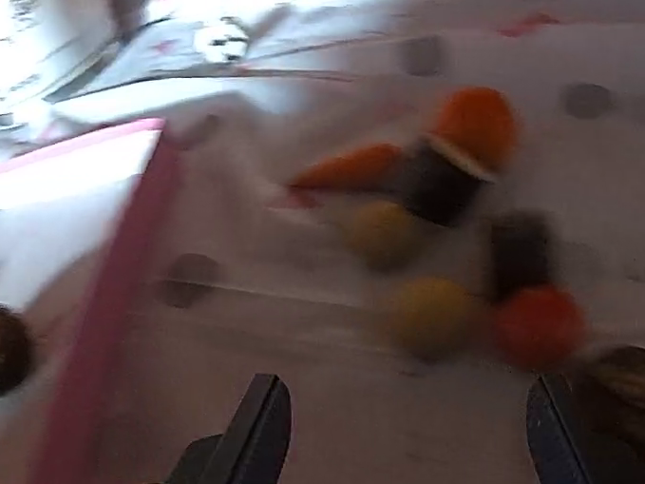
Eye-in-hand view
How wide is the red tomato where the fingers would close on it, in centimetres? Roughly is fine. Answer: It's about 3 centimeters across.
Where along the depth axis is the shallow pink-rimmed tray, counting from the camera, in centimetres? Roughly is fine. Answer: Roughly 28 centimeters from the viewpoint.
Estimate the distance between the camera and the red tomato. Give it in centimetres. Roughly is fine. Answer: Estimated at 18 centimeters.
